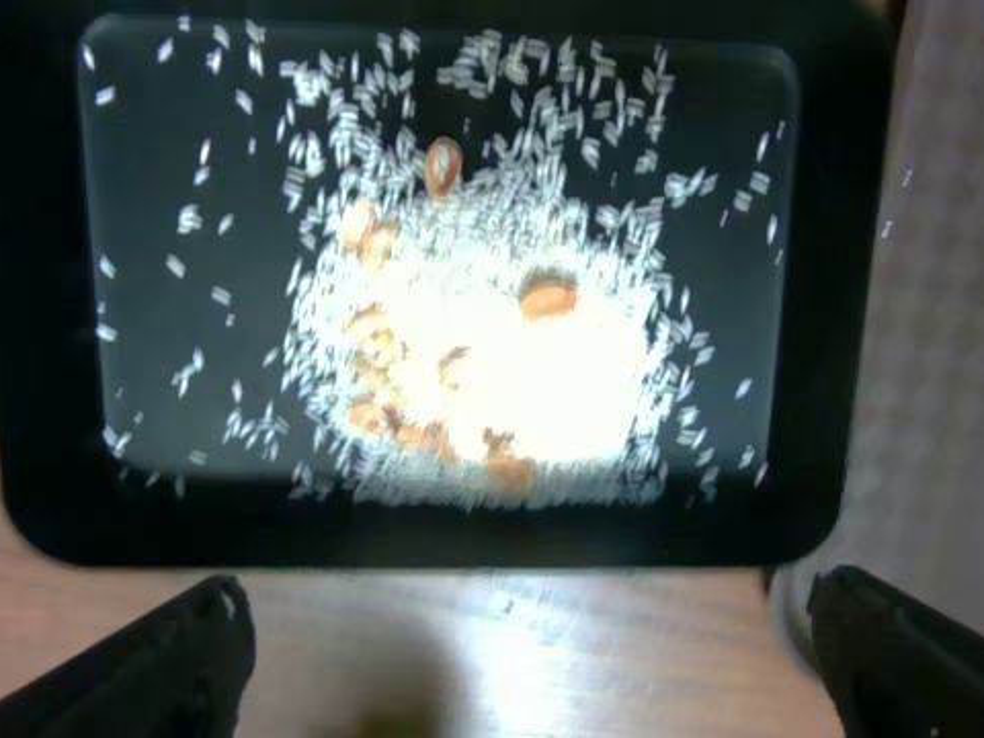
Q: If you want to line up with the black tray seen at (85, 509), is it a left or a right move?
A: left
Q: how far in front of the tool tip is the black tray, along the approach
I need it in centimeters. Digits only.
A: 11
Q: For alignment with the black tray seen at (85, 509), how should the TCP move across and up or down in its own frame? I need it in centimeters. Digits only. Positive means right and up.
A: -15, -7
